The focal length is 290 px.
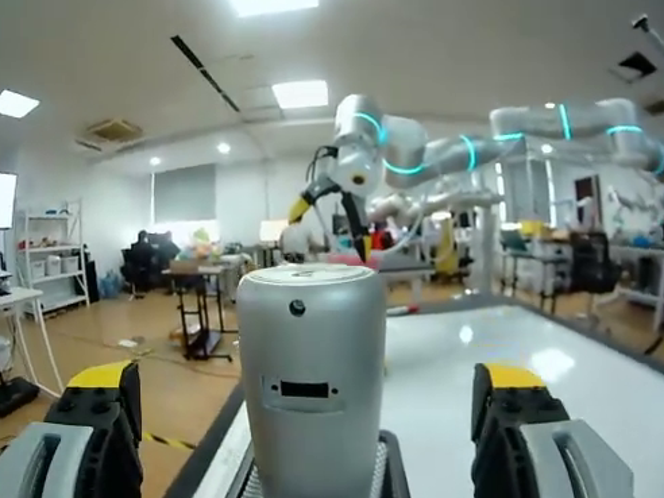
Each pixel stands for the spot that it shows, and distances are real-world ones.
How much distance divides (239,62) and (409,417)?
2.899 metres

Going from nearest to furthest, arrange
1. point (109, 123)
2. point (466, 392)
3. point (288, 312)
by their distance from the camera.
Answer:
1. point (288, 312)
2. point (466, 392)
3. point (109, 123)

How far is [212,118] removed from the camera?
132.39 inches

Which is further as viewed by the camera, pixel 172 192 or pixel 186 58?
pixel 172 192

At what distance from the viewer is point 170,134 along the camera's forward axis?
3624 mm

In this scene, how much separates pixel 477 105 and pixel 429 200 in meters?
2.790

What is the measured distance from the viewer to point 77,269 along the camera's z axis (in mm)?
3140

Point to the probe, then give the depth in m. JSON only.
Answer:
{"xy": [312, 354], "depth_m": 0.073}

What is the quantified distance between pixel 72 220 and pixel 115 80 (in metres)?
2.842

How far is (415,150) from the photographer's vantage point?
590mm

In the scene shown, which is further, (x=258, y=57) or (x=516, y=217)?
(x=516, y=217)

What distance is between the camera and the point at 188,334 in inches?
85.40

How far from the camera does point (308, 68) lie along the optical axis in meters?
2.461

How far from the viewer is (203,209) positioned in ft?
15.981

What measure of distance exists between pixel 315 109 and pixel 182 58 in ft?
6.541

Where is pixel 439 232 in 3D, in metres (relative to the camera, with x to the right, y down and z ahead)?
(1.934, -0.283, 4.899)

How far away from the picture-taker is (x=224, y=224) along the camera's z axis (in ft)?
16.152

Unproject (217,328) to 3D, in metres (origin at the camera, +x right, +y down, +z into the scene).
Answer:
(-1.162, 0.830, 2.705)
